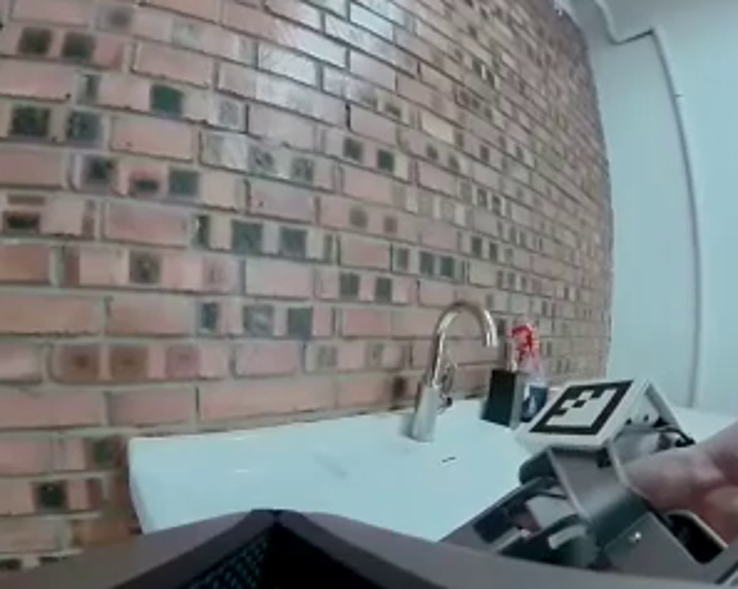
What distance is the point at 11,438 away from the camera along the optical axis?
0.29 m

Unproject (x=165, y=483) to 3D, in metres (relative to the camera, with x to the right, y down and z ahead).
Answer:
(-0.230, 0.223, 0.359)

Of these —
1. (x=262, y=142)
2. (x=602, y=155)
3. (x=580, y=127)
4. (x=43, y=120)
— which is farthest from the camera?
(x=602, y=155)

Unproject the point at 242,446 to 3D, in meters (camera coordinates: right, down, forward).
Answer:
(-0.171, 0.214, 0.475)

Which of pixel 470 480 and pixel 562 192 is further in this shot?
pixel 562 192

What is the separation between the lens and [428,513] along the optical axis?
0.47m

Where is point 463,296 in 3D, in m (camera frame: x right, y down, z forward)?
(0.211, 0.004, 0.856)

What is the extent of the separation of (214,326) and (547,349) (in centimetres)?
104.5

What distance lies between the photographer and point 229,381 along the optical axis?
49.5 centimetres

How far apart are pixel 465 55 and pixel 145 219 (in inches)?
35.22

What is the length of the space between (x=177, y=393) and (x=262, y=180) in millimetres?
334

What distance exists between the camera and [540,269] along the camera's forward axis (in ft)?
3.67

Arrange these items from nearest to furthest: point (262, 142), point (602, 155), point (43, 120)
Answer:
point (43, 120) < point (262, 142) < point (602, 155)

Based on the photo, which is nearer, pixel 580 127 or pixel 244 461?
pixel 244 461

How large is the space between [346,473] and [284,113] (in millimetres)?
559

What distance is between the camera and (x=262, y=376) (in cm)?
52.9

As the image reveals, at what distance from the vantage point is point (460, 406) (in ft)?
2.73

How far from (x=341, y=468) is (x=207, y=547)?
483 millimetres

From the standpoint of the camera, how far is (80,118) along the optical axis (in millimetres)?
359

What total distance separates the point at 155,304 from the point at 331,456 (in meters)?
0.34

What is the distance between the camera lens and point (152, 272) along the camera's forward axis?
0.42 metres

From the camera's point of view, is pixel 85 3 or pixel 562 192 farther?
pixel 562 192

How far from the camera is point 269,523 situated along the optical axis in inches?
3.59
